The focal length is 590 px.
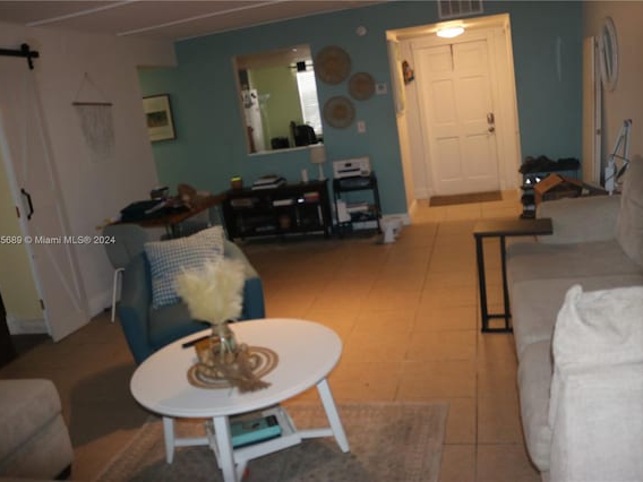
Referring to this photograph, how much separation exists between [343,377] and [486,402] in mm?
807

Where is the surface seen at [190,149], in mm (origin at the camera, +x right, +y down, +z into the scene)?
(-1572, -1097, 7161)

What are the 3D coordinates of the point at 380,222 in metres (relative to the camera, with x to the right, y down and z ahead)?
(0.65, -0.20, 6.44)

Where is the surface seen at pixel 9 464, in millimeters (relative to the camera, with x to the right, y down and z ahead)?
(-1239, 888, 2378)

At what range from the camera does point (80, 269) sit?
4.95 meters

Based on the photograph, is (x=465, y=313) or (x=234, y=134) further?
(x=234, y=134)

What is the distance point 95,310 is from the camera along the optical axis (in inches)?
200

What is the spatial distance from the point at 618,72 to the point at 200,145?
4.57 meters

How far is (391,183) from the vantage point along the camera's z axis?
6.68m

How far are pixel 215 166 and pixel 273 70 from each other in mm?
2217

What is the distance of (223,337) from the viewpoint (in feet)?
7.73

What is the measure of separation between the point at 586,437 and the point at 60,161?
4475mm

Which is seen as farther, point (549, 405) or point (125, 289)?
point (125, 289)

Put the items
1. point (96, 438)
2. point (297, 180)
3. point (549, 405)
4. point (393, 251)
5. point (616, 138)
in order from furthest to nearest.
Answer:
point (297, 180), point (393, 251), point (616, 138), point (96, 438), point (549, 405)

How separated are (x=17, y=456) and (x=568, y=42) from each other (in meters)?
5.86

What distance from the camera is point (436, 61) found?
777cm

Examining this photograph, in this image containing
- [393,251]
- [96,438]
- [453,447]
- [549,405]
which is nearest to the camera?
[549,405]

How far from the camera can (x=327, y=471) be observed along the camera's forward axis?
2.41 m

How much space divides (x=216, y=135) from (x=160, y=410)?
17.2ft

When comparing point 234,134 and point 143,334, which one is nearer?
point 143,334

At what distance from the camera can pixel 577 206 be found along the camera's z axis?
3563 millimetres

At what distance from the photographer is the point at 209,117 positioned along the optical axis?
23.0 feet

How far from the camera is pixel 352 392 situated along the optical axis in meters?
3.07
